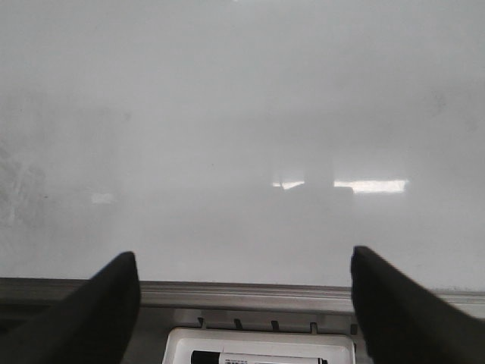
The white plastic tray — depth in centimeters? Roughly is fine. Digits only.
41
